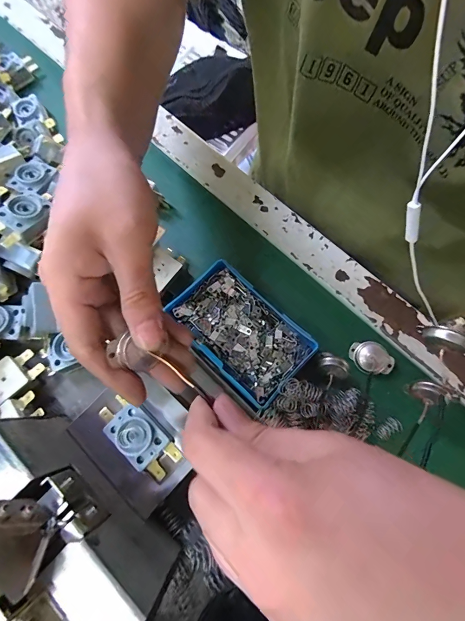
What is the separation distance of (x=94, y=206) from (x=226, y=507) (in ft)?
0.488

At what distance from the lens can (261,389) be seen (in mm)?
266

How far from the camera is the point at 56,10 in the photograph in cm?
74.5

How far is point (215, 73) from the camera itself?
557 mm

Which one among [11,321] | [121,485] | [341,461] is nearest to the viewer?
[341,461]

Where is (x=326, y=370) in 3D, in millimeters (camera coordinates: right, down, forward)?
(77, 48, 263)

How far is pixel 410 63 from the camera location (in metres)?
0.193

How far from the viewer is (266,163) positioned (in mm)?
384

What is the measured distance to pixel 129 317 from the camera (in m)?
0.177

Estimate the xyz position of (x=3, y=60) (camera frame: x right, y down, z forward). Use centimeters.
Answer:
(-24.6, -26.8, 36.8)

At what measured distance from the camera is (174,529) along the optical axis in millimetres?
223

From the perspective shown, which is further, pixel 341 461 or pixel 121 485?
pixel 121 485

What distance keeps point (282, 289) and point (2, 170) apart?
280 mm

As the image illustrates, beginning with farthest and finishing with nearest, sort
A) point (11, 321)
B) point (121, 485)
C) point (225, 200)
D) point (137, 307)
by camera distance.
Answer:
point (225, 200)
point (11, 321)
point (121, 485)
point (137, 307)

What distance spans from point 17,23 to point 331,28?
41.8 cm

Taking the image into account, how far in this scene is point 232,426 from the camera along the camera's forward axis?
0.498ft

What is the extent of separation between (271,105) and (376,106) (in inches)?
5.08

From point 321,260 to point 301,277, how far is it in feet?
0.183

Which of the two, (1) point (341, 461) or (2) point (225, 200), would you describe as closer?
(1) point (341, 461)

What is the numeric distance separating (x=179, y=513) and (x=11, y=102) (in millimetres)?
433

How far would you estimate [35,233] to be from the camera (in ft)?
0.867

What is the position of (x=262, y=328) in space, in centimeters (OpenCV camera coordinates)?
(2.7, 1.6, 28.8)

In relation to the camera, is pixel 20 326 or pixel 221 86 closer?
pixel 20 326
